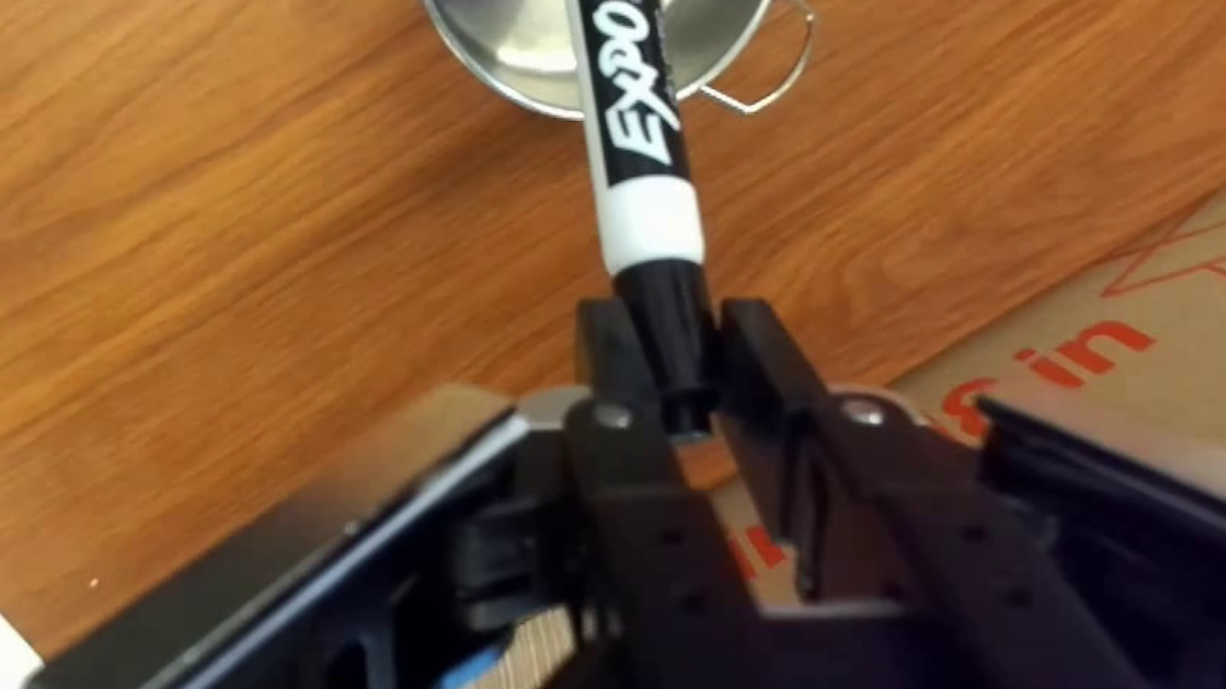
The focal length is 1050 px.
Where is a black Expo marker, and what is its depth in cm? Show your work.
Pixel: (650, 225)
Opposite edges: (586, 140), (680, 125)
Apparent size = sqrt((680 - 586)^2 + (140 - 125)^2) = 95 px
Physical size ≈ 1.7 cm
Distance from the camera = focal length * physical size / apparent size = 1050 * 1.7 / 95 = 18.8 cm
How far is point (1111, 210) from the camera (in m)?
0.386
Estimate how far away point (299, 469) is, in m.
0.379
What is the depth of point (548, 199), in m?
0.361
